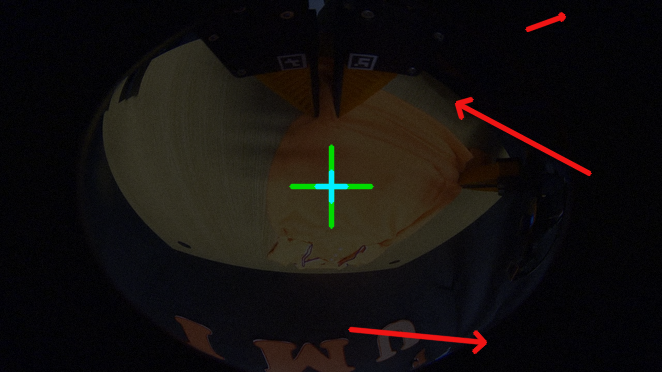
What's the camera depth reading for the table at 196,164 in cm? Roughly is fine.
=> I'd estimate 16 centimetres.
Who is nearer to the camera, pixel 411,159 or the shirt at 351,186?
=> Pixel 411,159, I think.
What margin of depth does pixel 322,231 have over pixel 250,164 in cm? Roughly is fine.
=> Estimated 11 centimetres.
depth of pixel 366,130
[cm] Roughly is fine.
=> About 15 centimetres from the camera.
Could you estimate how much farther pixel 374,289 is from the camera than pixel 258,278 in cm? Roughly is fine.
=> 9 centimetres behind.
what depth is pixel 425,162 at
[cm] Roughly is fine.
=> I'd estimate 19 centimetres.
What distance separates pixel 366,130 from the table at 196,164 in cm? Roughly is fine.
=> I'd say 21 centimetres.
